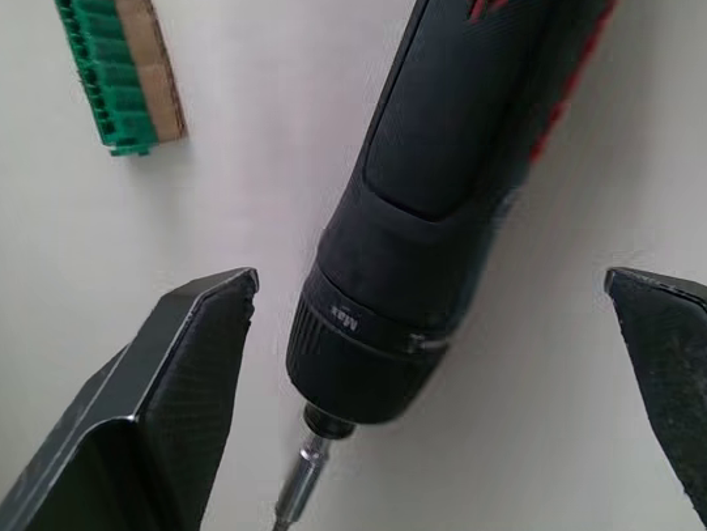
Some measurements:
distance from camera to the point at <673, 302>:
3.1 inches
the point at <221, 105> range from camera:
5.7 inches
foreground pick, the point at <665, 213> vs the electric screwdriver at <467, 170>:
the electric screwdriver at <467, 170>
